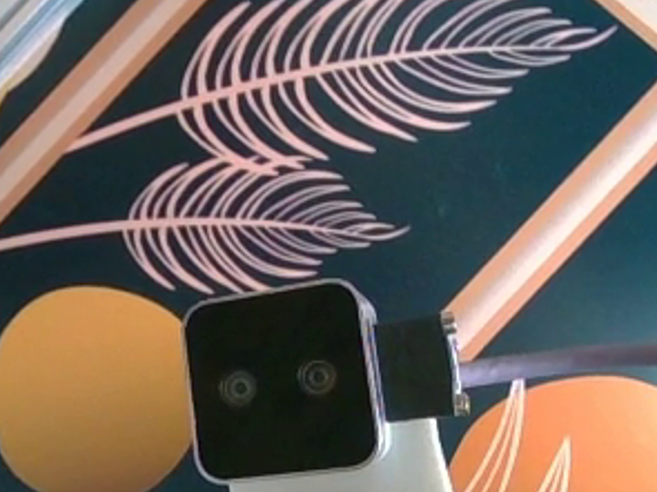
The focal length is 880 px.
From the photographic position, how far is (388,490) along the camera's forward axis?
18.8 cm

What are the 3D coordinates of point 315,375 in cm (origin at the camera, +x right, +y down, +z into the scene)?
(-0.3, 2.9, 19.4)

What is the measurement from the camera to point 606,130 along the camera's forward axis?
728 mm

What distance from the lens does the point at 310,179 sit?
71.2cm

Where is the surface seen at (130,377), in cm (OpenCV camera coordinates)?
(-15.7, 10.4, 68.2)

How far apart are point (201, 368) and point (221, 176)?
522 mm

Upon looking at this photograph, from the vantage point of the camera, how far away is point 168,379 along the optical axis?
683 mm

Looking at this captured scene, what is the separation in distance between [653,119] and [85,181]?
0.445m

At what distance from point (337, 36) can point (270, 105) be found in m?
0.076

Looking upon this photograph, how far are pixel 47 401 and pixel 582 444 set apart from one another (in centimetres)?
41.6

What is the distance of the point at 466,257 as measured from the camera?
0.710 m

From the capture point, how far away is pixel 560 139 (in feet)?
2.382

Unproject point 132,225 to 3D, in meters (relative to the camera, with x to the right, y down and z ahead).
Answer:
(-0.158, -0.016, 0.700)

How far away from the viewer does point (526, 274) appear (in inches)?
27.94

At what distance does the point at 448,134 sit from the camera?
0.723 metres

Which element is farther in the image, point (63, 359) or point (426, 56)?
point (426, 56)

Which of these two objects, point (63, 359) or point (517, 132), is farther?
point (517, 132)

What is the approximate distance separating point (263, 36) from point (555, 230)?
275 millimetres

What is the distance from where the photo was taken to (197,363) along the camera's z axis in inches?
7.79

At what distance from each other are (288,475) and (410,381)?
0.034m
